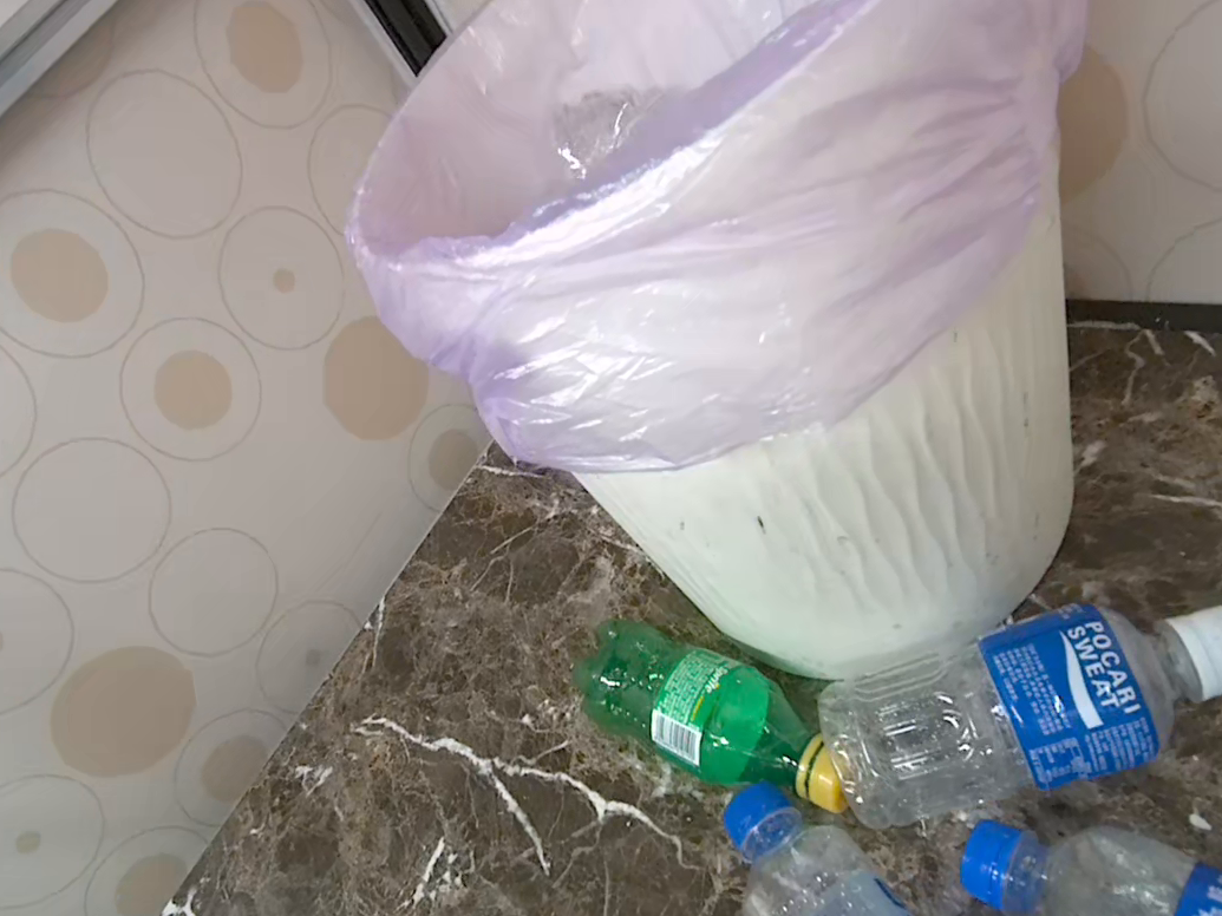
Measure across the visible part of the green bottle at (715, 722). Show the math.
Physical span ≈ 5.9 cm
Edges: (694, 776), (740, 661)
Span in pixels = √((740 − 694)² + (776 − 661)²) = 124 px
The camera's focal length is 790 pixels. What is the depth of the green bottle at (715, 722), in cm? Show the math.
Distance = focal length × physical span ÷ span in pixels = 790 × 5.9 ÷ 124 = 37.6 cm
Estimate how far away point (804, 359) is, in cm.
23.4
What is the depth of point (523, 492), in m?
0.671
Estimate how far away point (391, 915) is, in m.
0.507
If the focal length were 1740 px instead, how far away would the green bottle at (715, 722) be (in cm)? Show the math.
Distance = focal length × physical span ÷ span in pixels = 1740 × 5.9 ÷ 124 = 82.8 cm
